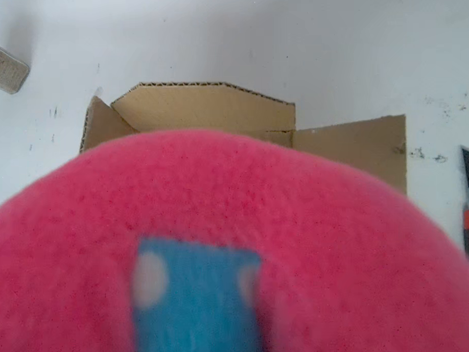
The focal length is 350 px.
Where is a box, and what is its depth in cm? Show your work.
Position in the image: (366, 145)
Opposite edges: (88, 108), (405, 150)
Size in the image = √((405 − 88)² + (150 − 108)²) = 320 px
Physical size ≈ 18.2 cm
Depth = focal length × physical size / size in the image = 350 × 18.2 / 320 = 19.9 cm
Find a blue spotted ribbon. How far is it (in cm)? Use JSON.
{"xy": [198, 343], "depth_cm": 5.8}
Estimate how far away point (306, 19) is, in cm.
41.9
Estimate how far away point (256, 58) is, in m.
0.430
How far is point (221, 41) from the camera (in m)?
0.449
